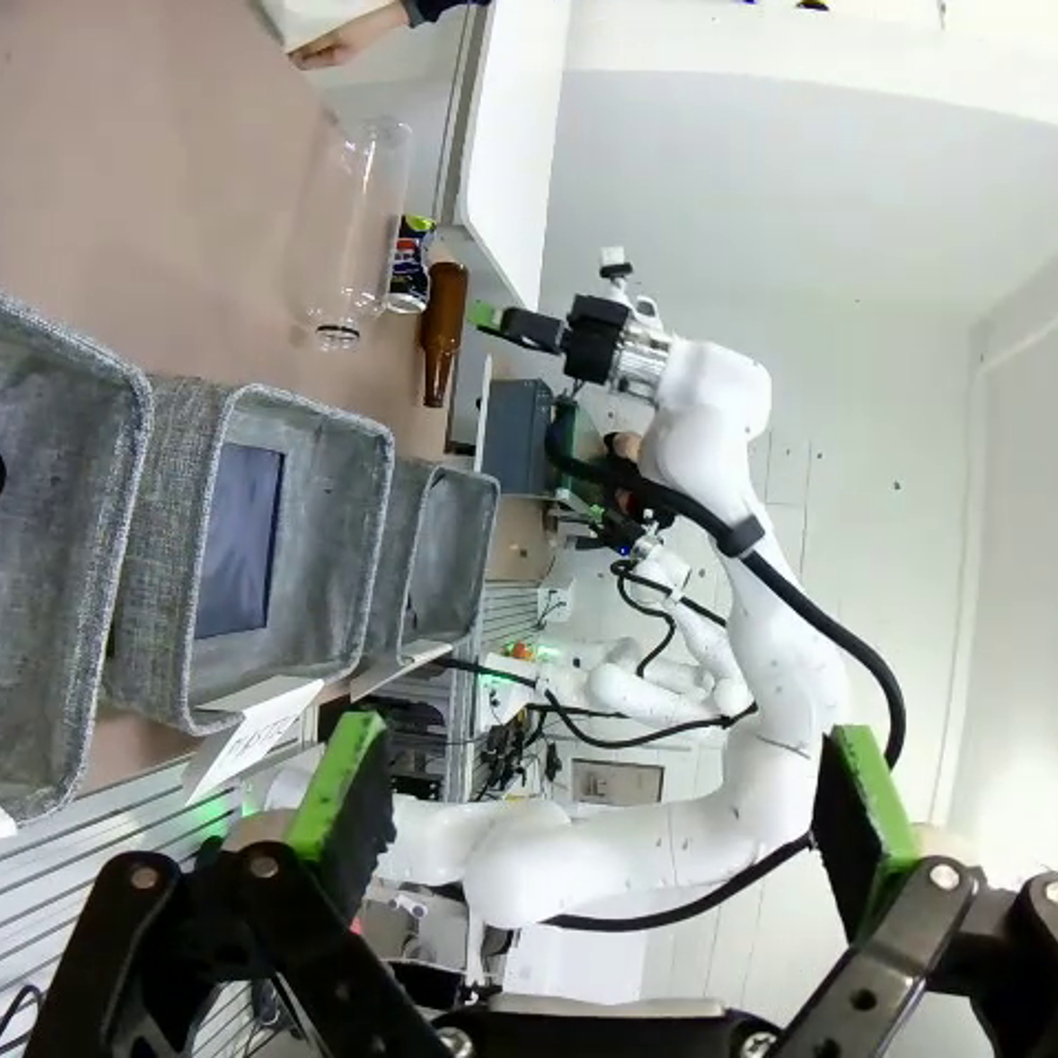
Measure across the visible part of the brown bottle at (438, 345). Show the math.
Real span ≈ 19.8 cm
Edge pixels: (428, 406), (452, 263)
Apparent span = sqrt((452 - 428)^2 + (406 - 263)^2) = 145 px
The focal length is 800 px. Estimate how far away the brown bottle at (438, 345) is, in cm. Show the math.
Depth = focal length * real span / apparent span = 800 * 19.8 / 145 = 109.2 cm
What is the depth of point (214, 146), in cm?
52.4
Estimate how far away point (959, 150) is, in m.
2.046
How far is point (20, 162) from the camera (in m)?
0.344
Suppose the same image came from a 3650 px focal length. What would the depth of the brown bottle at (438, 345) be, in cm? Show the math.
Depth = focal length * real span / apparent span = 3650 * 19.8 / 145 = 498.4 cm
